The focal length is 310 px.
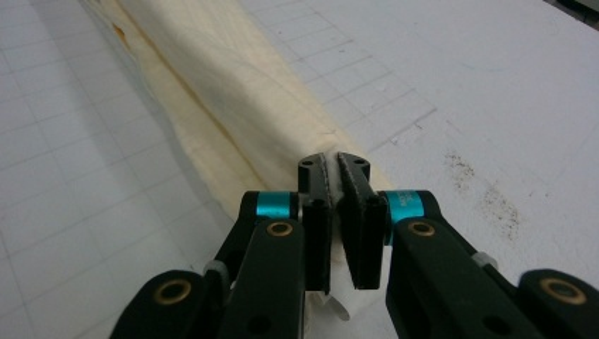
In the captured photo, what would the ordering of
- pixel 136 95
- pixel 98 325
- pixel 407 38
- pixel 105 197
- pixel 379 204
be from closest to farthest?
pixel 379 204
pixel 98 325
pixel 105 197
pixel 136 95
pixel 407 38

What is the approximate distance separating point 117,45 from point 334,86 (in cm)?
12.8

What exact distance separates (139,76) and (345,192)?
0.448 ft

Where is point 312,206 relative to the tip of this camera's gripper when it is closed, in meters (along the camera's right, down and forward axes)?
(-0.005, 0.003, -0.037)

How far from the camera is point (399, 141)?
0.558 ft

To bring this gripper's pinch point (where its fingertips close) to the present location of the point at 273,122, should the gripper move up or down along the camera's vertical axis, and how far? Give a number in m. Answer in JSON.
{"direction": "up", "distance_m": 0.023}

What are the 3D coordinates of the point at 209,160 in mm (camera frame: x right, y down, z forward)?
(-35, -3, 120)

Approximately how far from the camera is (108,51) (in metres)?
0.17

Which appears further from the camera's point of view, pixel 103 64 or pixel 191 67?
pixel 103 64

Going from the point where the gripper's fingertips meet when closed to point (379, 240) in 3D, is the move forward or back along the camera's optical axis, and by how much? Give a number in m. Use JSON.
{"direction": "back", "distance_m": 0.037}

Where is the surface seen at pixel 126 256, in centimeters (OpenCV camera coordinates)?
(-6.4, 3.2, 11.3)

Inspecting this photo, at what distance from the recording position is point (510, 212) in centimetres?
15.5

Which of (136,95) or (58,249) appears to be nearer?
(58,249)

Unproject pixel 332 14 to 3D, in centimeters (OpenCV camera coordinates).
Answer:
(2.6, -11.9, 23.6)

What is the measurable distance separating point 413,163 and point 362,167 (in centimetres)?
8.1

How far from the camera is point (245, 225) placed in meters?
0.08

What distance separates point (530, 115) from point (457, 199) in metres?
0.10

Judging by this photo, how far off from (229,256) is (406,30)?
237mm

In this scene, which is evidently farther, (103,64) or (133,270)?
(103,64)

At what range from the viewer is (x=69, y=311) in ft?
0.33

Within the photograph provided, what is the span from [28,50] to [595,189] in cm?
32.3

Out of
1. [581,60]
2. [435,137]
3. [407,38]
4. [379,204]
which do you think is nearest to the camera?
[379,204]

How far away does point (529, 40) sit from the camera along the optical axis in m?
0.27

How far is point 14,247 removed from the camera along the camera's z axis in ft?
0.35

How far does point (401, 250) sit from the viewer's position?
6.5 centimetres

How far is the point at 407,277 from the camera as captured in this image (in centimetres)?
6.3

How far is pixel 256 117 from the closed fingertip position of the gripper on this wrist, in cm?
3.6
